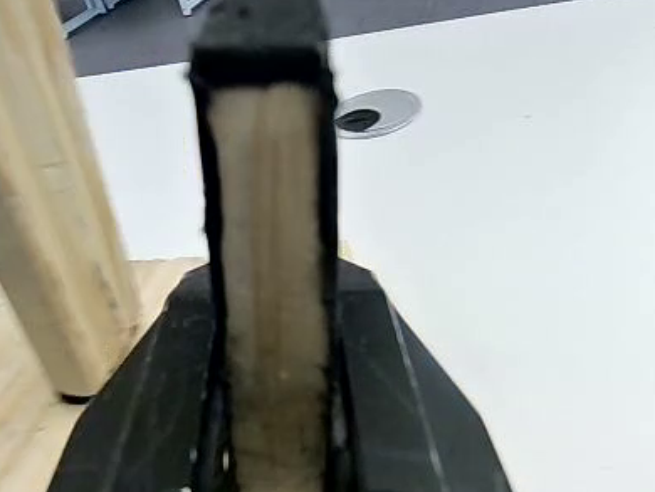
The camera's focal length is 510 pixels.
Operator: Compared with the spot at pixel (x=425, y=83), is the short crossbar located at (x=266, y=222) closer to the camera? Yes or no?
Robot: Yes
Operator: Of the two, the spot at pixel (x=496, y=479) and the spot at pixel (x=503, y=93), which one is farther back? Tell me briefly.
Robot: Probably the spot at pixel (x=503, y=93).
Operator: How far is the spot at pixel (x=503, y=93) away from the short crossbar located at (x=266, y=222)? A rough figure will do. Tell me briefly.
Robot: Roughly 11 inches in a straight line.
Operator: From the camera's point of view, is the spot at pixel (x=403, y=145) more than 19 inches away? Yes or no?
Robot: No
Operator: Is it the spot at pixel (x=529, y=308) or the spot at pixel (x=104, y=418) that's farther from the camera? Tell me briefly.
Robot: Looks like the spot at pixel (x=529, y=308).
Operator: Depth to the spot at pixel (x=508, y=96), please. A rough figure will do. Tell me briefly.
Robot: Estimated at 11 inches.
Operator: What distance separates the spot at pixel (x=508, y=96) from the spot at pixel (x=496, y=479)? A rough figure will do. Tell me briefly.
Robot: Estimated: 11 inches.
